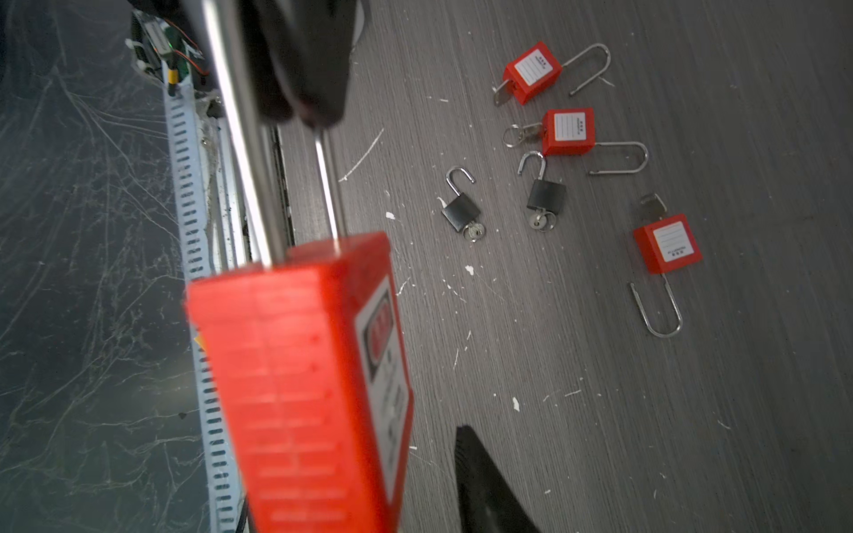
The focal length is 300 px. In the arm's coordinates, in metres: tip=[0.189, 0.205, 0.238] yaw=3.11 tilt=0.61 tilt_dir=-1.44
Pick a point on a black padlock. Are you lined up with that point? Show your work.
Black padlock: pixel (460, 212)
Where the gripper would land if lowered vertically: (428, 348)
Gap right in the picture ≈ 0.037 m
Gap up in the picture ≈ 0.136 m
Picture right, in the arm's axes = (cos(yaw), sin(yaw)) = (cos(3.11), sin(3.11)) = (-1.000, 0.032)
Picture up, in the arm's axes = (-sin(yaw), cos(yaw)) = (-0.032, -1.000)
Move = gap right × picture right + gap up × picture up = 0.037 × (-1.000, 0.032) + 0.136 × (-0.032, -1.000) = (-0.041, -0.135) m
New position = tip + move = (0.189, 0.205) + (-0.041, -0.135) = (0.148, 0.070) m
Distance to move = √((-0.041)² + (-0.135)²) = 0.141 m
Lined up (within 0.02 m)? 0.141 ≥ 0.02, so no
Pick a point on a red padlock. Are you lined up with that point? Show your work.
Red padlock: pixel (531, 73)
Where the gripper would land if lowered vertically: (428, 348)
Gap right in the picture ≈ 0.114 m
Gap up in the picture ≈ 0.270 m
Picture right, in the arm's axes = (cos(yaw), sin(yaw)) = (cos(3.11), sin(3.11)) = (-1.000, 0.032)
Picture up, in the arm's axes = (-sin(yaw), cos(yaw)) = (-0.032, -1.000)
Move = gap right × picture right + gap up × picture up = 0.114 × (-1.000, 0.032) + 0.270 × (-0.032, -1.000) = (-0.123, -0.266) m
New position = tip + move = (0.189, 0.205) + (-0.123, -0.266) = (0.066, -0.061) m
Distance to move = √((-0.123)² + (-0.266)²) = 0.293 m
Lined up (within 0.02 m)? 0.293 ≥ 0.02, so no
